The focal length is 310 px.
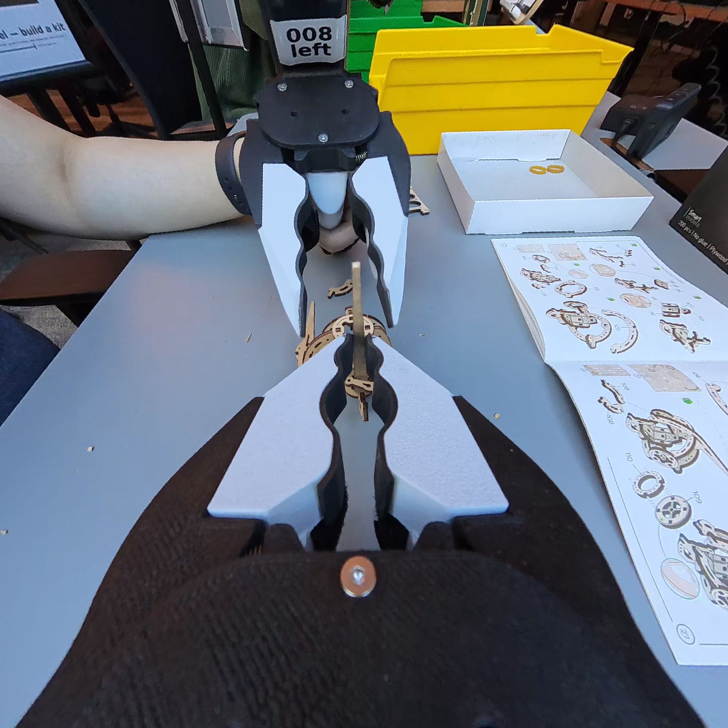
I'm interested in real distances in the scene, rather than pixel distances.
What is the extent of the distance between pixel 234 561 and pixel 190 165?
13.29 inches

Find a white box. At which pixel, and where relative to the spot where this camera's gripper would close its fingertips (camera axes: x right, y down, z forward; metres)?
(543, 184), offset (0.221, -0.206, 0.220)

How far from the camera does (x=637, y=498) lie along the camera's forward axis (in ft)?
0.51

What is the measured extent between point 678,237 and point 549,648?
41.9 cm

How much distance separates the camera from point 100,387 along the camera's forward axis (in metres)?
0.21

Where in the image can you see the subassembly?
(347, 325)

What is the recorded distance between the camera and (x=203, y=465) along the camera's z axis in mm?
74

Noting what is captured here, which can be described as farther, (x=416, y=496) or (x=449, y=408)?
(x=449, y=408)

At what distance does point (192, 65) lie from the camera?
3.416 feet

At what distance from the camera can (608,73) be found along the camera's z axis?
1.196ft

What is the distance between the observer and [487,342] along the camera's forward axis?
22.5 centimetres

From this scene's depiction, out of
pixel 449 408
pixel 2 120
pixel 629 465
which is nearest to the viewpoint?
pixel 449 408

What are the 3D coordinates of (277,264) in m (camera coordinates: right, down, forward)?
(-0.048, -0.055, 0.170)

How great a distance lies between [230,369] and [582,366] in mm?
240

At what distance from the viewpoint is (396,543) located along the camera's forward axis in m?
0.15

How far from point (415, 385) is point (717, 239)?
0.36 m

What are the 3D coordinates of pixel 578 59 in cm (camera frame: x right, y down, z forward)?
(24.7, -35.2, 35.3)

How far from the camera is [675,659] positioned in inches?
4.81

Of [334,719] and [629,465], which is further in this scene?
[629,465]
